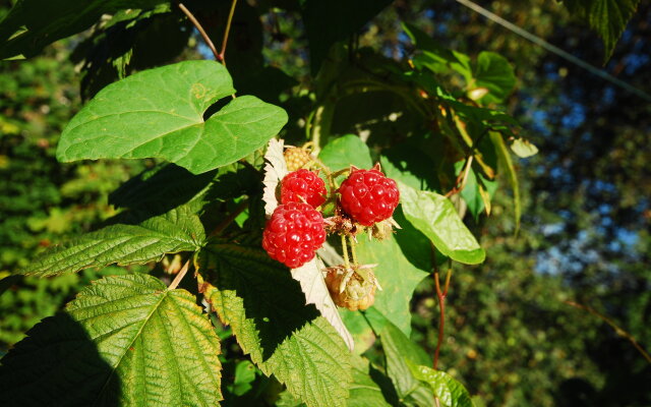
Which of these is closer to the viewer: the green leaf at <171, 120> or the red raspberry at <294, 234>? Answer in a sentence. Looking at the green leaf at <171, 120> and the red raspberry at <294, 234>, the camera sits closer to the red raspberry.
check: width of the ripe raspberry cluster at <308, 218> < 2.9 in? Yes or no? yes
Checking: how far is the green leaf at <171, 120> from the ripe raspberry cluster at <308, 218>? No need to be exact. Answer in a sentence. The straight-line distance between the green leaf at <171, 120> and the ripe raspberry cluster at <308, 218> is 2 in.
